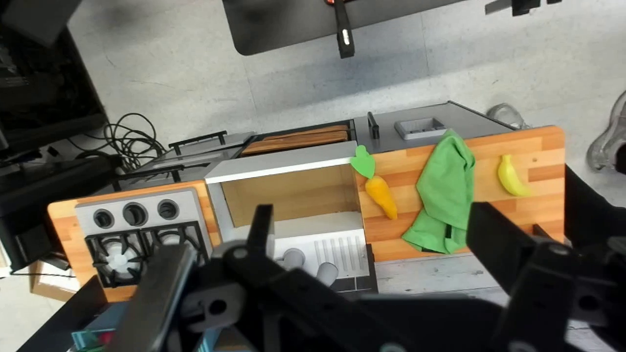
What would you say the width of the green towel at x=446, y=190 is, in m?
Around 0.116 m
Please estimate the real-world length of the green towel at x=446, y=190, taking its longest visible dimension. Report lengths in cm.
Around 24.7 cm
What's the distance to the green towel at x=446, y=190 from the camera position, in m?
Around 0.728 m
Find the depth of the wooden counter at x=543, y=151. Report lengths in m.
Around 0.691 m
